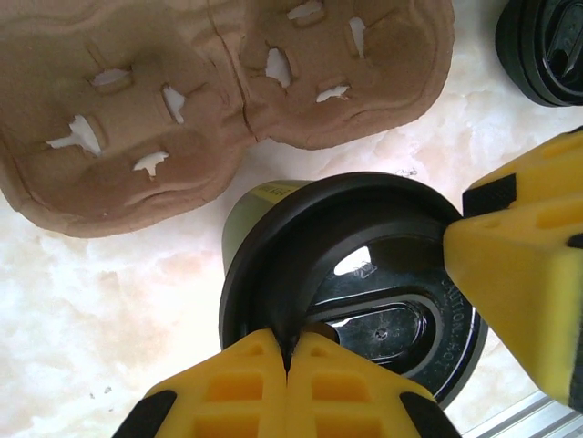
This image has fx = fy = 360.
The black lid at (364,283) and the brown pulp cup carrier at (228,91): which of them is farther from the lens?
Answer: Farther: the brown pulp cup carrier
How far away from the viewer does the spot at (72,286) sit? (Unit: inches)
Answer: I'd estimate 8.0in.
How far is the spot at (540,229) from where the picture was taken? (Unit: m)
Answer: I'd estimate 0.069m.
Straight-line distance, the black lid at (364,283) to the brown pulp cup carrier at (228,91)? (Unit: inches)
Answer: About 4.5in, straight-line.
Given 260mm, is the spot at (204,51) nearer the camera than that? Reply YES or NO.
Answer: YES
